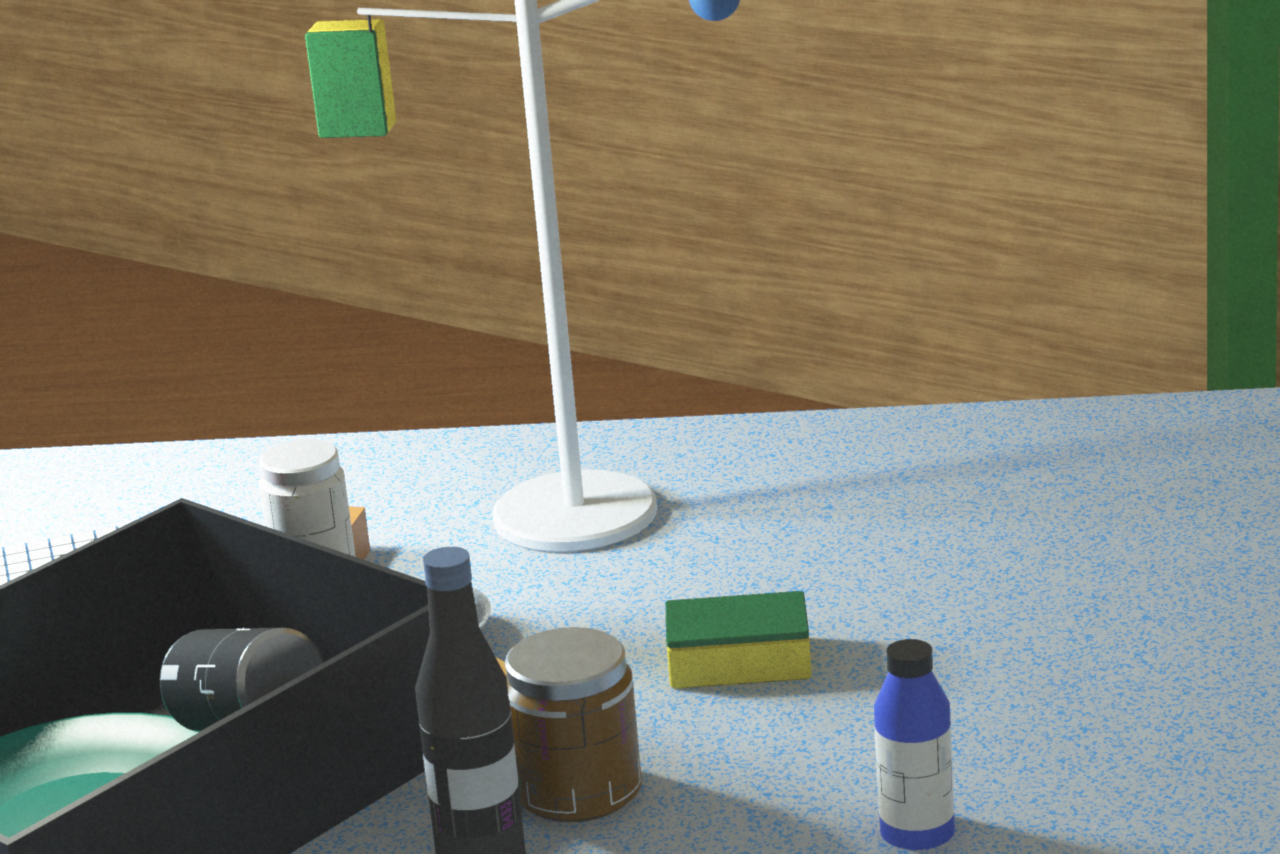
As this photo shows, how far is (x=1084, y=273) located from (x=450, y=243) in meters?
1.25

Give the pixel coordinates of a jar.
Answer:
[573, 724]

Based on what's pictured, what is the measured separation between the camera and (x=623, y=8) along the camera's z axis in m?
4.64

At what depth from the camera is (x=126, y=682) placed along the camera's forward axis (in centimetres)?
221.7

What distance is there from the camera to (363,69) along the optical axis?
2.29m

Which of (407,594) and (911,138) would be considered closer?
(407,594)

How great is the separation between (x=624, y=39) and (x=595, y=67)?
0.275 feet

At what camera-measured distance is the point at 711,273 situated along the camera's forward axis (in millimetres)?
4739

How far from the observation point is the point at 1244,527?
2.32 m

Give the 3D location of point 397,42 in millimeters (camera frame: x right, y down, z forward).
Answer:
(-415, -658, 4963)

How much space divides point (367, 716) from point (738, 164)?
2709 millimetres

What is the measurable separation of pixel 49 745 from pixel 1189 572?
2.875ft

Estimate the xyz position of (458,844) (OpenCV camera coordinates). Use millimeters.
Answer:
(-119, 274, 1905)

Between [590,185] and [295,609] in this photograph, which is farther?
[590,185]

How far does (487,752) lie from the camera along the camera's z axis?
1.88m

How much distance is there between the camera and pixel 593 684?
194.5cm

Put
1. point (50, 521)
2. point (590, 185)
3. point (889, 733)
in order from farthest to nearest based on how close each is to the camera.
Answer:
point (590, 185)
point (50, 521)
point (889, 733)

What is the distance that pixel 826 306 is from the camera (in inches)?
181.99
